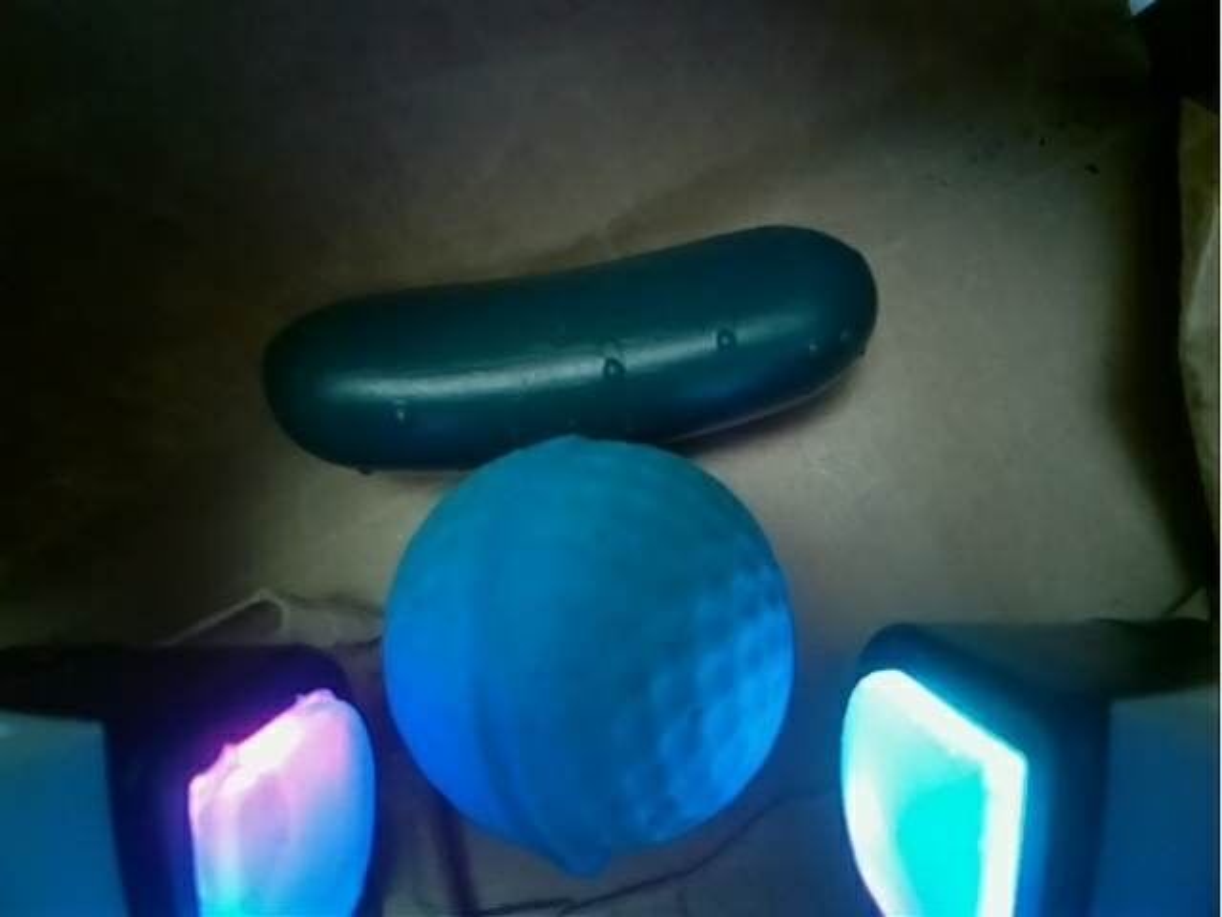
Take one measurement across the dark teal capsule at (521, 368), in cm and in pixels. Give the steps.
Actual size ~ 7.6 cm
Endpoints: (274, 412), (876, 307)
Size in the image = sqrt((876 - 274)**2 + (412 - 307)**2) = 611 px
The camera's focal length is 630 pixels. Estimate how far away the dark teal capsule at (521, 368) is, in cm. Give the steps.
Depth = focal length * actual size / size in the image = 630 * 7.6 / 611 = 7.8 cm
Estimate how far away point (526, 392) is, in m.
0.073
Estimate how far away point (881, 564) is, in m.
0.082
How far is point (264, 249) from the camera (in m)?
0.075
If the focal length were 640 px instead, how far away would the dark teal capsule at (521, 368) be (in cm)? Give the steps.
Depth = focal length * actual size / size in the image = 640 * 7.6 / 611 = 8.0 cm
